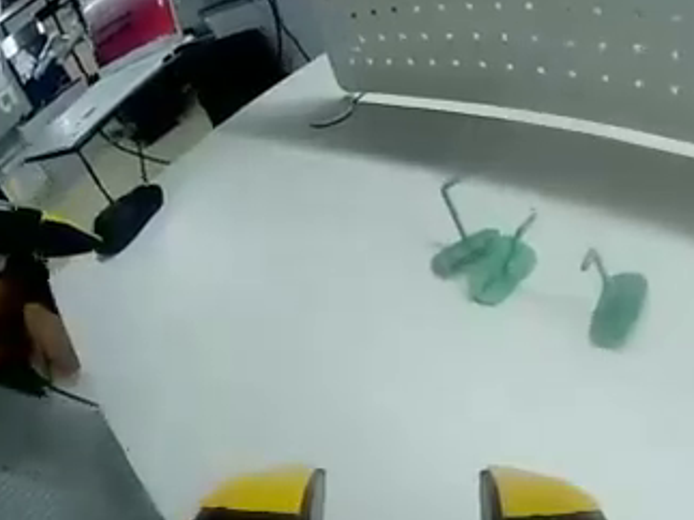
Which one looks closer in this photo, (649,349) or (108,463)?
(649,349)

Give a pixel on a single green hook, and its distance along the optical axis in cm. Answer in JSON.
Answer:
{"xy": [613, 306], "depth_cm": 19.6}

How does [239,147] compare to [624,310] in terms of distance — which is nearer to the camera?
[624,310]

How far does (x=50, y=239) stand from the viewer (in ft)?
0.80

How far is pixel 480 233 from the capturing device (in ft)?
0.88

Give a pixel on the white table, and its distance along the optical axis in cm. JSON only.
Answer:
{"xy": [325, 355], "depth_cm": 25.0}

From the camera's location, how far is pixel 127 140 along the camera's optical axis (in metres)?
3.73

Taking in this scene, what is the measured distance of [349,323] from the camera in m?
0.26

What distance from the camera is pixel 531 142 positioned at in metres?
0.32

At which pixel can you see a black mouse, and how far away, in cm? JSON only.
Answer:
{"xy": [129, 218], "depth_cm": 45.3}

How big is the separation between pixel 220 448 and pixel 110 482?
90mm

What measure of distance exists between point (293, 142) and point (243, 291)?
7.97 inches

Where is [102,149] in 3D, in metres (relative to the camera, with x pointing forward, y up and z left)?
(3.751, 1.020, 2.327)

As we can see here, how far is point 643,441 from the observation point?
0.491 feet

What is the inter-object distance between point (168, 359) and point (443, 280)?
0.634 feet

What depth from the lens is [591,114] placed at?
29.0 centimetres

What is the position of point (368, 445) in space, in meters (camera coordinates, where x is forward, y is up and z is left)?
(0.202, -0.087, -0.009)

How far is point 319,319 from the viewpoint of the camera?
0.891 ft

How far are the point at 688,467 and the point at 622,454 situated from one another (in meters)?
0.03

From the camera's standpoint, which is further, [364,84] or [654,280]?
[364,84]
